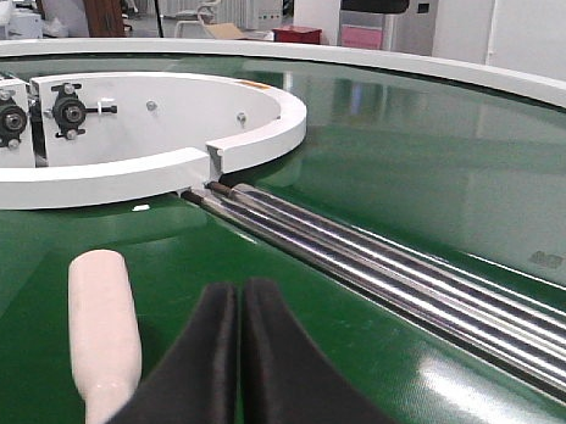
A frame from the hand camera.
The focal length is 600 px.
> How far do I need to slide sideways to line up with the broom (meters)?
Best guess: 0.070 m left.
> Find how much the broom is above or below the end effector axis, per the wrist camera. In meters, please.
Shift 0.129 m down to line up.
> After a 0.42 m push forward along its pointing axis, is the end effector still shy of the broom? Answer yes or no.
no
